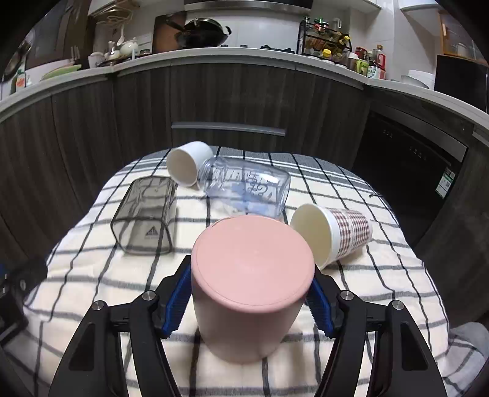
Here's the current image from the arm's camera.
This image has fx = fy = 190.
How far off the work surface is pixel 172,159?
Its height is 45 mm.
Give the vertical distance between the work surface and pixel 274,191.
It's 39 mm up.
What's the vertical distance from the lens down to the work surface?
The camera is at 172 mm.
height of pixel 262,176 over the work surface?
It's 54 mm up.
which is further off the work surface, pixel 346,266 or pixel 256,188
It's pixel 256,188.
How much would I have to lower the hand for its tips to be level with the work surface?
The tips are 63 mm up.
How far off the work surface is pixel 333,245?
Its height is 51 mm.
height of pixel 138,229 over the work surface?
Its height is 36 mm.
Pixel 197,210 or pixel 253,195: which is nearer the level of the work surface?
Pixel 197,210 is lower.
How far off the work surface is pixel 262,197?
It's 28 mm up.
